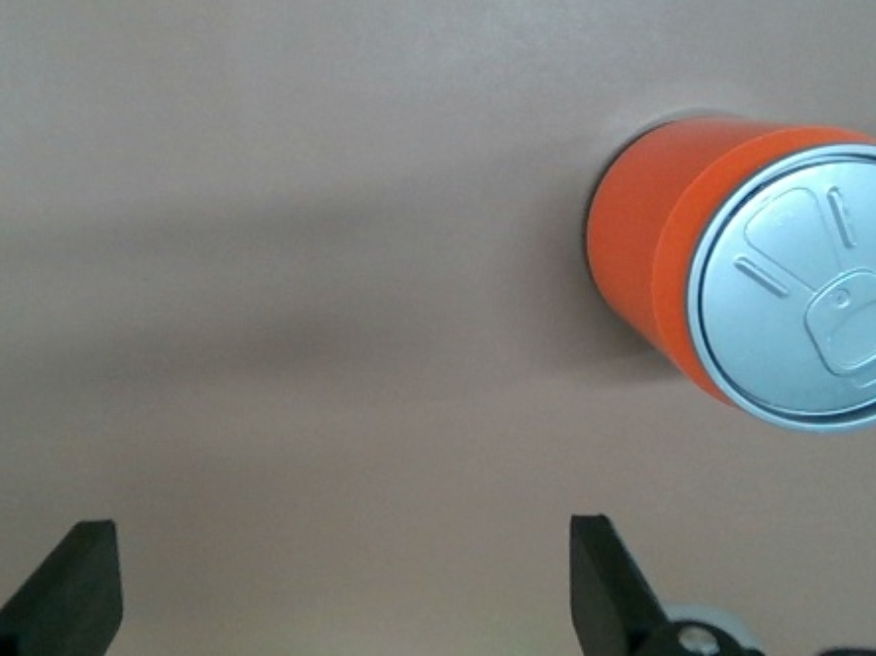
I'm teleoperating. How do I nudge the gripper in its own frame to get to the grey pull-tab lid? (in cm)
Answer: 25.8 cm to the right; 1.5 cm up; 26.0 cm forward
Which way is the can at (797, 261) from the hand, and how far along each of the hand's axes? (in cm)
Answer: 23.5 cm to the right; 2.3 cm up; 26.0 cm forward
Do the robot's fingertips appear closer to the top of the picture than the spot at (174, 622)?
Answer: yes
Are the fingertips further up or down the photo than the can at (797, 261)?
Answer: down
